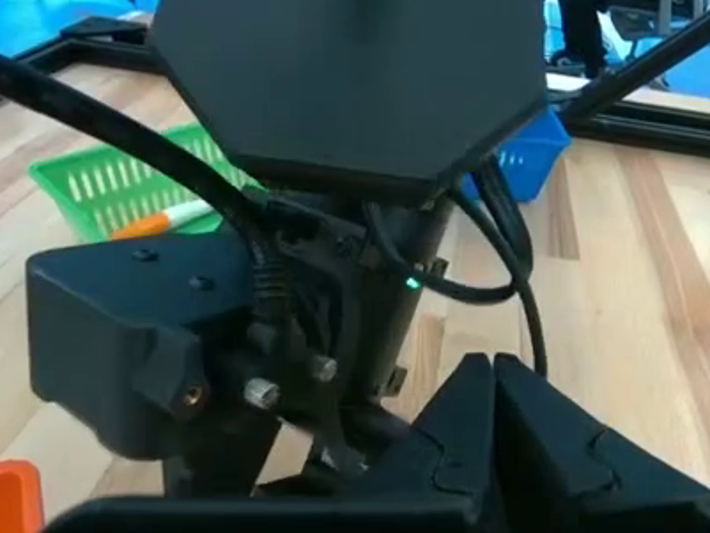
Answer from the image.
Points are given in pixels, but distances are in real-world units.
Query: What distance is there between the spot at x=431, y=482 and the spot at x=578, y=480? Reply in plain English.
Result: About 1.6 cm apart.
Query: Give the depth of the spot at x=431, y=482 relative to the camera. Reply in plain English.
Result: It's 6.0 cm away.
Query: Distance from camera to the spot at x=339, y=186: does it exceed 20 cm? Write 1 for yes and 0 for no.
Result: 0
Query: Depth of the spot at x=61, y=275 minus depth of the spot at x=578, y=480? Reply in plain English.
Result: Roughly 6.9 cm.
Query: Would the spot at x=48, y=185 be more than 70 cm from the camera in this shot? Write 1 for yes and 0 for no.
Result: 0
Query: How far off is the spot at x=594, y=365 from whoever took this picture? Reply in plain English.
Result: Roughly 30.0 cm from the viewpoint.
